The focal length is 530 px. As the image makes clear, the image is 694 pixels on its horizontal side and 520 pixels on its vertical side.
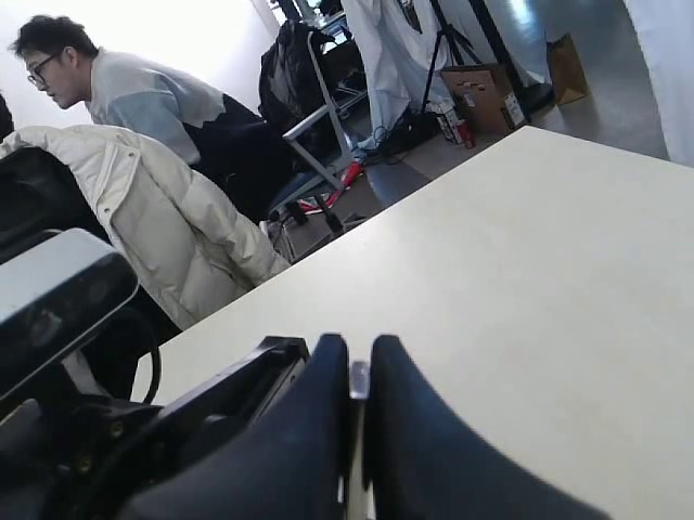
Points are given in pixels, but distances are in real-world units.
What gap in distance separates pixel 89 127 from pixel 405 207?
2.615 ft

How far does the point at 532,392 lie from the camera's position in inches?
16.18

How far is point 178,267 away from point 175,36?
2.088 meters

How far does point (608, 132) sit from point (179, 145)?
1.662 m

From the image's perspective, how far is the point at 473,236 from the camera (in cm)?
63.5

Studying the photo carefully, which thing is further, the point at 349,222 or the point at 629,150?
the point at 349,222

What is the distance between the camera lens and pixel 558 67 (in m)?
2.619

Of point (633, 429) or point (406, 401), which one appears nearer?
point (406, 401)

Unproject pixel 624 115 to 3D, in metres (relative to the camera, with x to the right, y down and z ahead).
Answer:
(1.141, -0.509, 2.213)

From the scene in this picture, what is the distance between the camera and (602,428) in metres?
0.361

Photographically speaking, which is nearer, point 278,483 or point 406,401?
point 278,483

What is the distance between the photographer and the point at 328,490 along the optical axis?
5.9 cm

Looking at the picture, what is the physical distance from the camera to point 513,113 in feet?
8.499

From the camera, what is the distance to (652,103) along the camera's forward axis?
2.184 metres

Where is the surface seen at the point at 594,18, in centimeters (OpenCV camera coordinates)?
(152.3, -135.0, 330.2)

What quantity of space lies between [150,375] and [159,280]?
1.518 feet

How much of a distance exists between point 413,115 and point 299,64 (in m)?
1.355

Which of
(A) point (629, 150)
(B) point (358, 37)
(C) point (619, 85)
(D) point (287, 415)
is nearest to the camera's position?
(D) point (287, 415)

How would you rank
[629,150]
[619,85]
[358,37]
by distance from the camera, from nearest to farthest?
[629,150], [619,85], [358,37]

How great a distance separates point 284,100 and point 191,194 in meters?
0.948

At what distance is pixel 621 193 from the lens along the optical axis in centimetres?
56.6

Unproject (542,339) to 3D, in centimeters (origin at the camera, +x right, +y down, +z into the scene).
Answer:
(16.5, 8.4, 45.0)

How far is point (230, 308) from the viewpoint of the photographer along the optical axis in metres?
0.791
